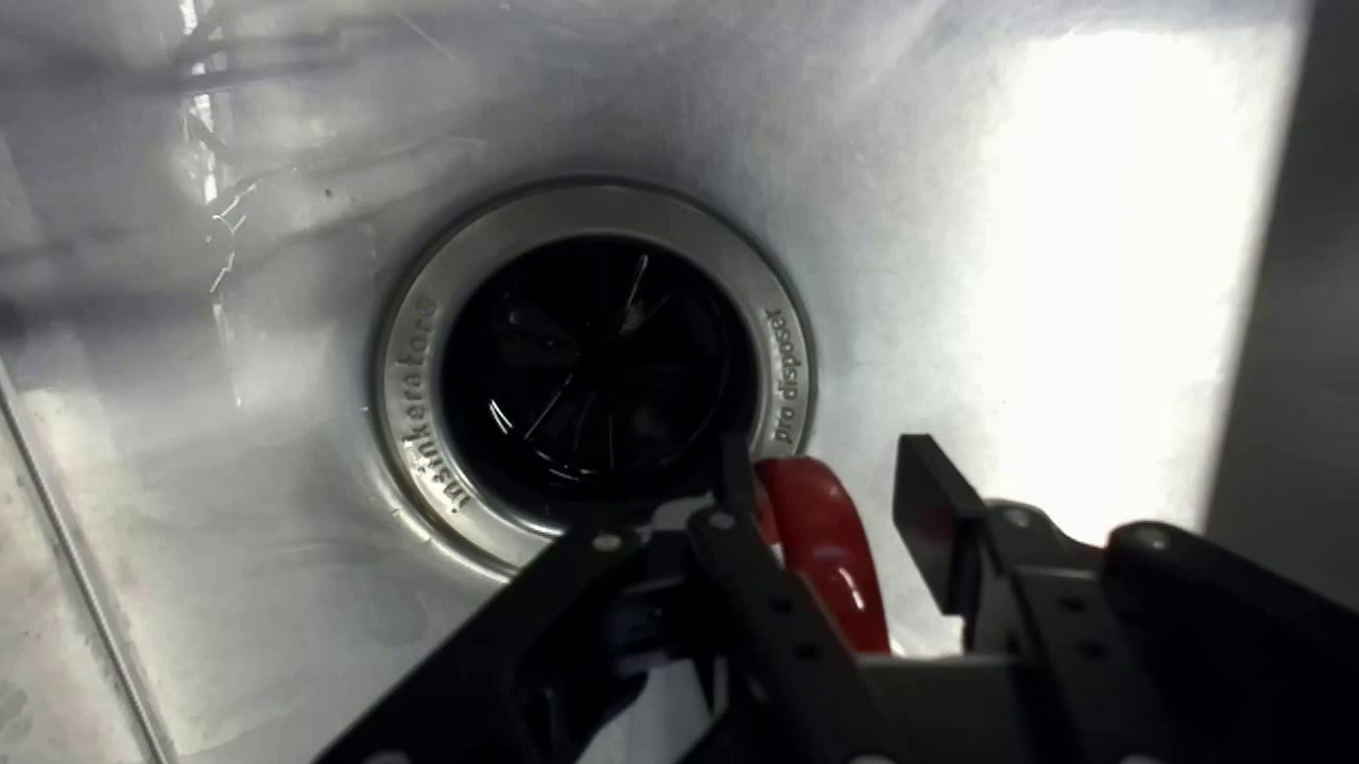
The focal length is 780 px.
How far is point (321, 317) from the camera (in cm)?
19.3
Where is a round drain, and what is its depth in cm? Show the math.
Location: (591, 343)
Edge pixels: (385, 440), (773, 274)
Apparent size = √((773 − 385)² + (440 − 274)²) = 422 px
True size ≈ 11.1 cm
Depth = focal length × true size ÷ apparent size = 780 × 11.1 ÷ 422 = 20.5 cm
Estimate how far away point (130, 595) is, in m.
0.21
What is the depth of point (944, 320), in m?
0.21
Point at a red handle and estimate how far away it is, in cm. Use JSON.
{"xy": [823, 537], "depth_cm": 15.1}
